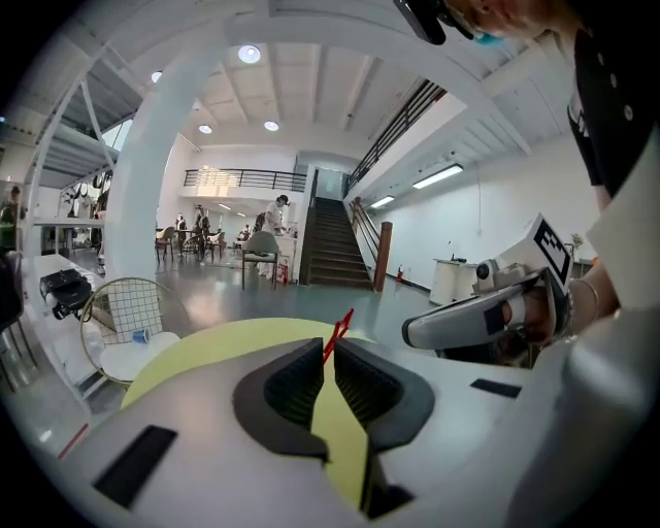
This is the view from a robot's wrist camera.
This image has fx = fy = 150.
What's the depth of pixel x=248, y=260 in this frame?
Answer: around 6.7 ft
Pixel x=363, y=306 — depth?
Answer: around 6.5 ft
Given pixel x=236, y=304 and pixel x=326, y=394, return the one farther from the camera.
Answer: pixel x=236, y=304
